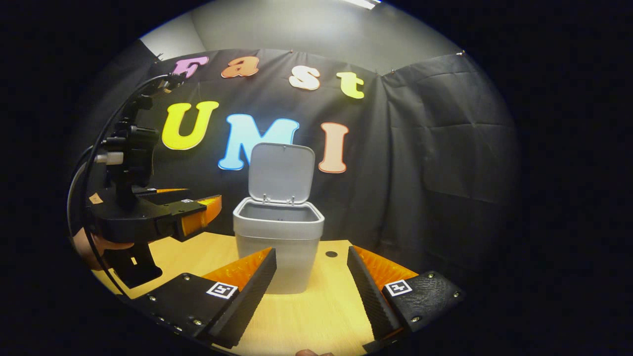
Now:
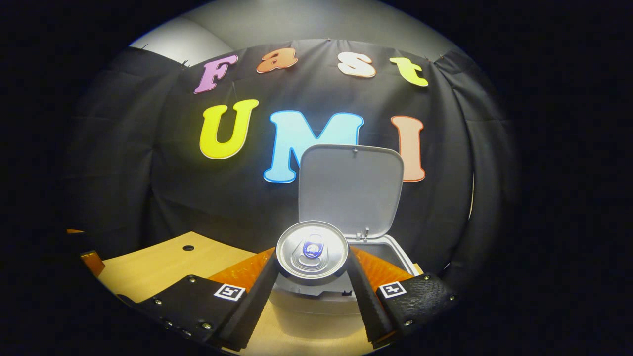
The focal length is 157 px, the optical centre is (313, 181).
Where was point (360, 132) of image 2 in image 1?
[295, 134]
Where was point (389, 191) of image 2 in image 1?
[305, 177]
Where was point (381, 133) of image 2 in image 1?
[311, 135]
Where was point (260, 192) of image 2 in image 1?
[214, 177]
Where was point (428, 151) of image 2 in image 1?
[351, 150]
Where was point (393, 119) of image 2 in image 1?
[323, 125]
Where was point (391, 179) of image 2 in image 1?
[307, 169]
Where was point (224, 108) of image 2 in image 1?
[188, 106]
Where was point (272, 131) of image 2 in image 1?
[227, 130]
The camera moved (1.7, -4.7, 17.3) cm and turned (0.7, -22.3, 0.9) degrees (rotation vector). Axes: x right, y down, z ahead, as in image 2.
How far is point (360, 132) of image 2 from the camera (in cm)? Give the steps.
In image 1: (295, 134)
Lens distortion: too large to triangulate
Depth by eye: about 53.0 cm
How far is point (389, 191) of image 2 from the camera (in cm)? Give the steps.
In image 1: (305, 177)
Lens distortion: too large to triangulate
Depth by eye: about 27.4 cm
